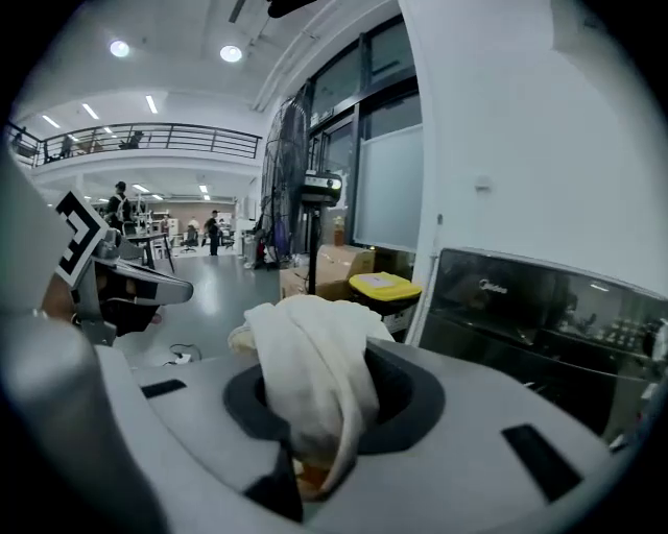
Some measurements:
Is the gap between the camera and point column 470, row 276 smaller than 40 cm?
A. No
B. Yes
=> B. Yes
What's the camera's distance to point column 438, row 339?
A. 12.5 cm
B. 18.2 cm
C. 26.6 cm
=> C. 26.6 cm
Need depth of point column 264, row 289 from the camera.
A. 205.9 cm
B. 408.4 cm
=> A. 205.9 cm
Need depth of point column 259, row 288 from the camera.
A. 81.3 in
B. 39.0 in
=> A. 81.3 in
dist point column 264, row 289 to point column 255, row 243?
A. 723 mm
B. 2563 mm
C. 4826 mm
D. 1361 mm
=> D. 1361 mm
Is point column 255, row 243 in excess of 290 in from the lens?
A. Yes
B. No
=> B. No
